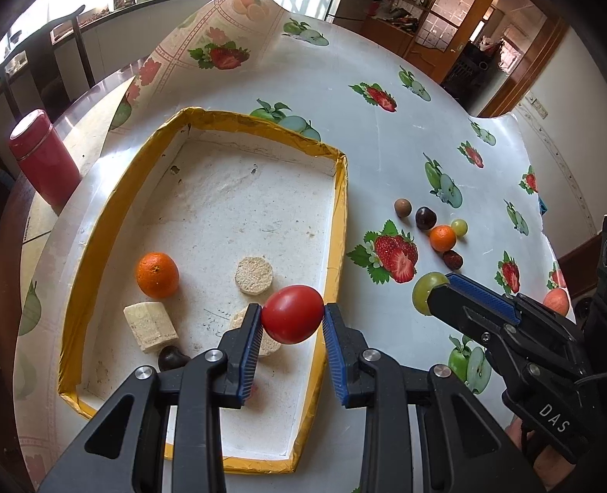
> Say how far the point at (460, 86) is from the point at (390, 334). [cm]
327.8
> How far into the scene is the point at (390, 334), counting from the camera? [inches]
8.3
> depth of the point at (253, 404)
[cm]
15.4
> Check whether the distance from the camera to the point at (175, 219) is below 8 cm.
No
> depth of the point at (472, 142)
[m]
0.419
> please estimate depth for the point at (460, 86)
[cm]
195.4
